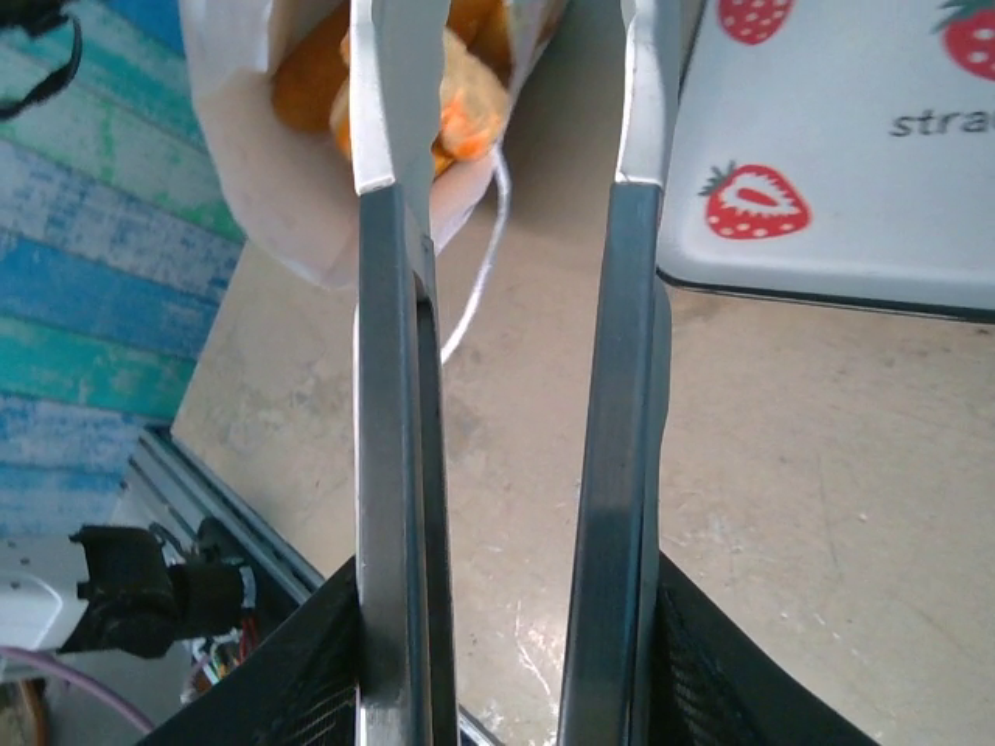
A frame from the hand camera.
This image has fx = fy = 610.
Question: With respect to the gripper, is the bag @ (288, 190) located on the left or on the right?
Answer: Left.

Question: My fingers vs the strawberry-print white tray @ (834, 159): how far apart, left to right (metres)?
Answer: 0.177 metres to the right.

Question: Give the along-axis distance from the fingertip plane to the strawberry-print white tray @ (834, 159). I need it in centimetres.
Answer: 27.6 centimetres.

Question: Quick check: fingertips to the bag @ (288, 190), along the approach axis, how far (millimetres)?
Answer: 325 millimetres.

